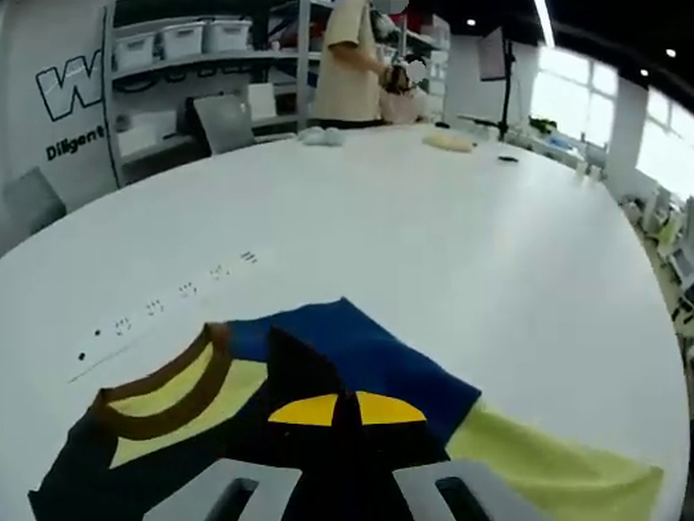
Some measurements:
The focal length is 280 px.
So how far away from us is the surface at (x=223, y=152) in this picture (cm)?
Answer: 139.8 cm
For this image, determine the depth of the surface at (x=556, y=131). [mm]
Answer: 2612 mm
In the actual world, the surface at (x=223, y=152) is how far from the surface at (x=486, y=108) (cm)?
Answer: 412.6 cm
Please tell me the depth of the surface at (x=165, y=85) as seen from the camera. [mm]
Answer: 1646 mm
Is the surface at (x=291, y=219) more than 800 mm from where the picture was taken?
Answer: No
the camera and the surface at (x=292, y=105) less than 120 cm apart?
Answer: No
